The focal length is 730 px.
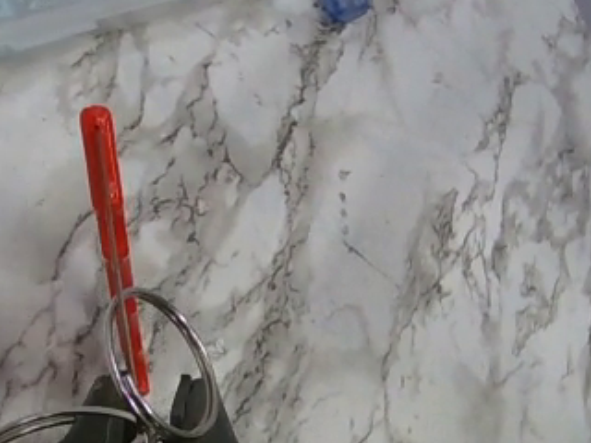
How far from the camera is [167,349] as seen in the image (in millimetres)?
253

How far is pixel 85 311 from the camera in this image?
0.233m

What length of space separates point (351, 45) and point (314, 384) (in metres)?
0.180

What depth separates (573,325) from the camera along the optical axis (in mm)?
497

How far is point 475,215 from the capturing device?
0.438 metres

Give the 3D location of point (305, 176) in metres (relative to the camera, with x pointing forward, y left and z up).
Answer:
(0.335, -0.004, 0.020)

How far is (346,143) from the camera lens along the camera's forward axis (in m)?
0.363

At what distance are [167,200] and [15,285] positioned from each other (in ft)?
0.237

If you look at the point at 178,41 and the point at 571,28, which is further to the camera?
the point at 571,28

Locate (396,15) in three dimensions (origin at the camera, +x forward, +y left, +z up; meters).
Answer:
(0.428, -0.054, 0.113)

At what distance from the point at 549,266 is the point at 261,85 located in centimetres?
25.8

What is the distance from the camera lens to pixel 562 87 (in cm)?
58.0

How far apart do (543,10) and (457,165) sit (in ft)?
0.706

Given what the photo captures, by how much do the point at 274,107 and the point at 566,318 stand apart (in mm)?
271

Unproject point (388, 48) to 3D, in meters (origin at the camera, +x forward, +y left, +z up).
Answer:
(0.413, -0.048, 0.092)

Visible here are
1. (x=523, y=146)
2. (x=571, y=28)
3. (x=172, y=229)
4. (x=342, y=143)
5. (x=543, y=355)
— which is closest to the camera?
(x=172, y=229)

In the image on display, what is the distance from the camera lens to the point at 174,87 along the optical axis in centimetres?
28.9

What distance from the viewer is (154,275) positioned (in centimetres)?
25.8

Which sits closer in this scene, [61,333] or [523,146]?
[61,333]

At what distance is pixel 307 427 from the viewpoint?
29.5 cm

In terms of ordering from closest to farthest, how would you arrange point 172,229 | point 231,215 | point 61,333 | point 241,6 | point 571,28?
1. point 61,333
2. point 172,229
3. point 231,215
4. point 241,6
5. point 571,28

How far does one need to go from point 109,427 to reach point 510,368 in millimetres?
360

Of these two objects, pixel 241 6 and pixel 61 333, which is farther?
pixel 241 6
